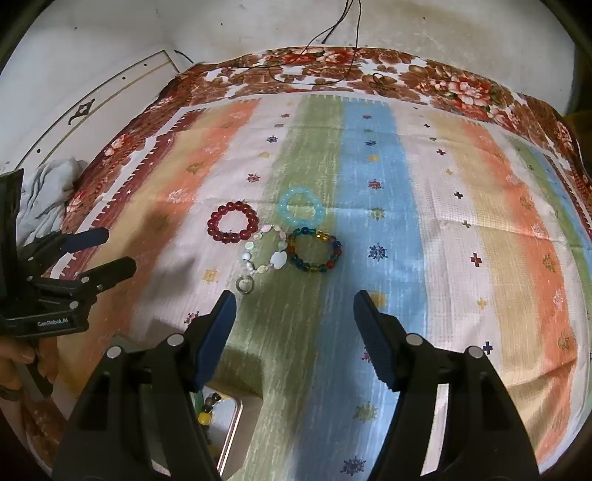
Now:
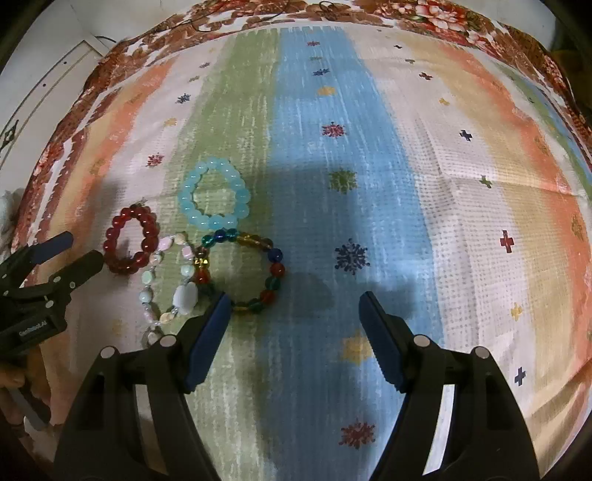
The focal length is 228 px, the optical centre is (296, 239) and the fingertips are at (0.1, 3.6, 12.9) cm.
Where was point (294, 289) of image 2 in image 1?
[345, 263]
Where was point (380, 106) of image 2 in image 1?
[405, 172]
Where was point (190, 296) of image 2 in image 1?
[282, 259]
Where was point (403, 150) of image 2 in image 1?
[414, 201]
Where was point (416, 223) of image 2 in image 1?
[416, 240]
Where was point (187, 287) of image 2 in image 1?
[281, 253]
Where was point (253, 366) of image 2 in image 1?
[315, 303]
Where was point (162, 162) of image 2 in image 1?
[259, 181]
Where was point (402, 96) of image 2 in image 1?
[421, 166]
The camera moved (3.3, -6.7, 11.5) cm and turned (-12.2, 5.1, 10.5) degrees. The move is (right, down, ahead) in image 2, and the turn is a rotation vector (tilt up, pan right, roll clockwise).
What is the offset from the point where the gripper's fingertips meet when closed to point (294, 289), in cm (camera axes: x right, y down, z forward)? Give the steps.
Same point in image 1: (345, 263)
Lens distortion: small
With the camera's turn undone = (345, 263) rotated by (12.2, -5.1, -10.5) degrees = (323, 207)
Parallax in y = 207 − 289 = -82 px
Pixels from centre = 207 − 239 = -32 px
Depth = (focal length × move down − pixels from centre × move ahead) ÷ parallax = (228 × (-6.7) − (-32) × 11.5) ÷ (-82) = (-1527.6 − (-368)) ÷ (-82) = -1159.6 ÷ (-82) = 14.1 cm
Right of the camera = (x − centre x) × depth ÷ focal length = (294 − 296) × 14.1 ÷ 228 = -0.1 cm
Down from the camera = (y − centre y) × depth ÷ focal length = (289 − 239) × 14.1 ÷ 228 = 3.1 cm
From the fingertips = (right, down, depth) − fingertips = (-0.1, 3.1, 14.1) − (0.1, 3.6, 12.9) = (-0.2, -0.5, 1.2) cm
Would closing now pinch that exact spot? maybe
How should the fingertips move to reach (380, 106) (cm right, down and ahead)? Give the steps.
Same point in image 1: (405, 172)
Lens distortion: too large to triangulate
Estimated depth ≈ 19.1 cm
Right of the camera ≈ 8.6 cm
Down from the camera ≈ -13.5 cm
From the fingertips = (right, down, depth) − fingertips = (8.6, -13.5, 19.1) − (0.1, 3.6, 12.9) = (8.5, -17.1, 6.2) cm
Would closing now pinch that exact spot? no
